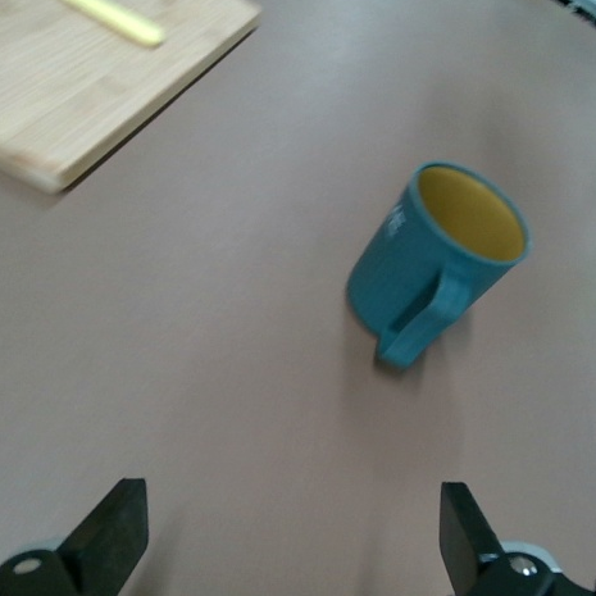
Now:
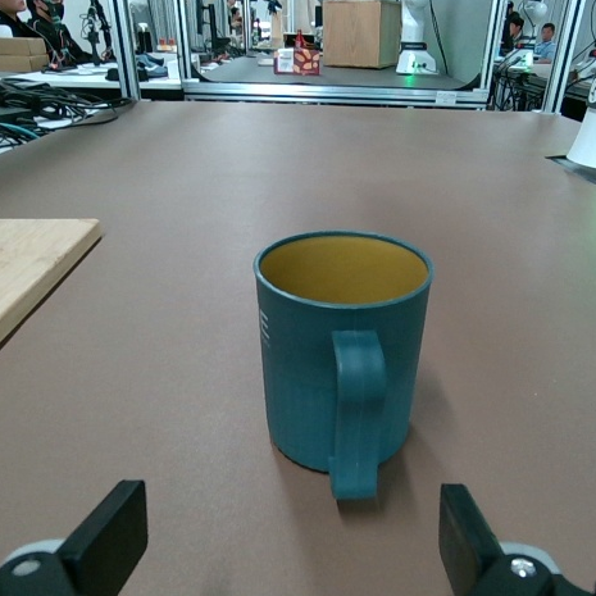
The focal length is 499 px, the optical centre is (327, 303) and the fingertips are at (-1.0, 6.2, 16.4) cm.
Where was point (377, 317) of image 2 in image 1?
[476, 268]
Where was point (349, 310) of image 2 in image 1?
[463, 255]
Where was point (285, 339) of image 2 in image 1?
[408, 243]
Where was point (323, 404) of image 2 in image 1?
[404, 296]
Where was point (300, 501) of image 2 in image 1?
[351, 342]
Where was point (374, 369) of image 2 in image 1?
[459, 303]
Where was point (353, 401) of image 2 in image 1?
[434, 314]
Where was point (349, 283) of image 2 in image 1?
[467, 225]
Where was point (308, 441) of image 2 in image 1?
[377, 310]
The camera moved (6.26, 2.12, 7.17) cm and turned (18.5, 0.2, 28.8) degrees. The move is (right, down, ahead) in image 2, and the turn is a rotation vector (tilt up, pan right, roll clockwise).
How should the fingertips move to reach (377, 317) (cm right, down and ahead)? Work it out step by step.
Same point in image 1: (476, 268)
Lens distortion: small
With the camera's turn undone = (476, 268) rotated by (-18.5, -0.2, -28.8) degrees = (480, 356)
Shift in x = 480 − 377 = 103 px
Pixels from centre = 480 − 327 = 153 px
Depth = (focal length × move right − pixels from centre × move ahead) ÷ shift = (499 × 6.26 − 153 × 7.17) ÷ 103 = (3123.74 − 1097.01) ÷ 103 = 2026.73 ÷ 103 = 19.7 cm
Right of the camera = (x − centre x) × depth ÷ focal length = (377 − 327) × 19.7 ÷ 499 = 2.0 cm
Down from the camera = (y − centre y) × depth ÷ focal length = (317 − 303) × 19.7 ÷ 499 = 0.6 cm
From the fingertips = (right, down, depth) − fingertips = (2.0, 0.6, 19.7) − (-1.0, 6.2, 16.4) = (3.0, -5.6, 3.3) cm
If I closed now, would that point be between the fingertips? no
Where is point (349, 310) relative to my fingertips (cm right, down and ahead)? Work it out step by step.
Same point in image 1: (463, 255)
Lens distortion: small
With the camera's turn undone = (463, 255) rotated by (-18.5, -0.2, -28.8) degrees = (461, 351)
Shift in x = 461 − 349 = 112 px
Pixels from centre = 461 − 327 = 134 px
Depth = (focal length × move right − pixels from centre × move ahead) ÷ shift = (499 × 6.26 − 134 × 7.17) ÷ 112 = (3123.74 − 960.78) ÷ 112 = 2162.96 ÷ 112 = 19.3 cm
Right of the camera = (x − centre x) × depth ÷ focal length = (349 − 327) × 19.3 ÷ 499 = 0.9 cm
Down from the camera = (y − centre y) × depth ÷ focal length = (310 − 303) × 19.3 ÷ 499 = 0.3 cm
From the fingertips = (right, down, depth) − fingertips = (0.9, 0.3, 19.3) − (-1.0, 6.2, 16.4) = (1.9, -5.9, 2.9) cm
If I closed now, would that point be between the fingertips? no
